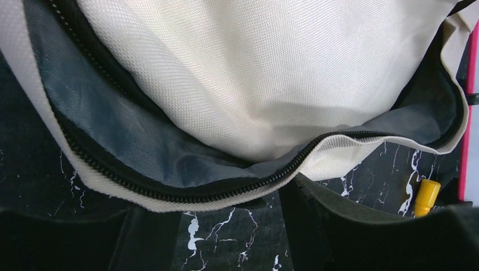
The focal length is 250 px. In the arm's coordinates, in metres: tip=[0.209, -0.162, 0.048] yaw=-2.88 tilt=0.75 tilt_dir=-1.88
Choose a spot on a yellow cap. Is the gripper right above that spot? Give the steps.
Yellow cap: pixel (430, 187)
Going straight down, the gripper lands at: (231, 166)
Offset right in the picture ≈ 0.317 m
Offset up in the picture ≈ -0.096 m
Picture right, in the arm's axes = (cos(yaw), sin(yaw)) = (cos(-2.88), sin(-2.88)) = (-0.966, -0.259)
Picture up, in the arm's axes = (-sin(yaw), cos(yaw)) = (0.259, -0.966)
Move = offset right × picture right + offset up × picture up = 0.317 × (-0.966, -0.259) + (-0.096) × (0.259, -0.966) = (-0.331, 0.011) m
New position = tip + move = (0.209, -0.162) + (-0.331, 0.011) = (-0.122, -0.151) m
Length of the move = √((-0.331)² + 0.011²) = 0.331 m
Lined up (within 0.02 m)? 0.331 ≥ 0.02, so no
